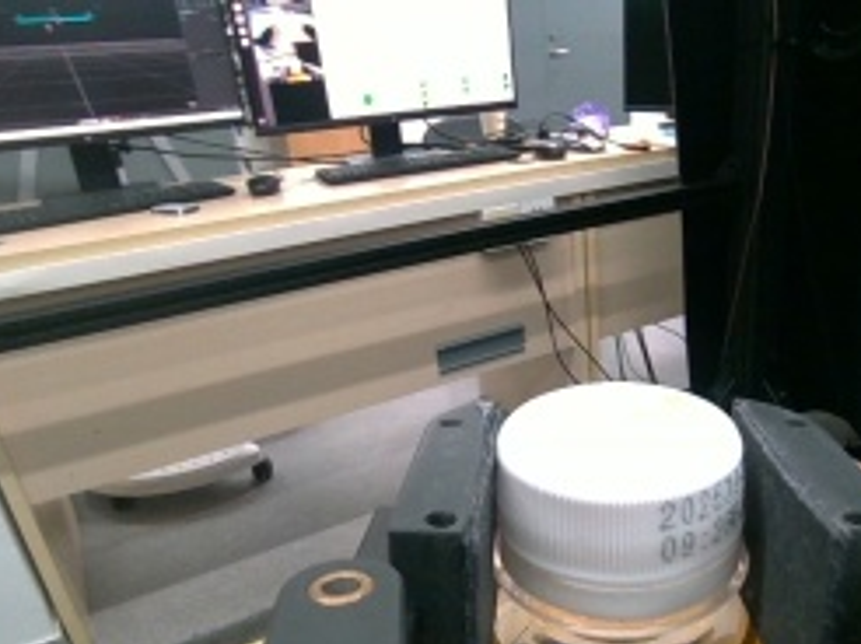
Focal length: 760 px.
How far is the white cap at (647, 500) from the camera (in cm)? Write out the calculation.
Physical span ≈ 2.5 cm
Edge pixels: (498, 500), (740, 500)
Span in pixels = 740 − 498 = 242 px
Distance from the camera = focal length × physical span ÷ span in pixels = 760 × 2.5 ÷ 242 = 7.9 cm
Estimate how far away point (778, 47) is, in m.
1.34
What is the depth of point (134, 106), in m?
1.49
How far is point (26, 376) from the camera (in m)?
1.22
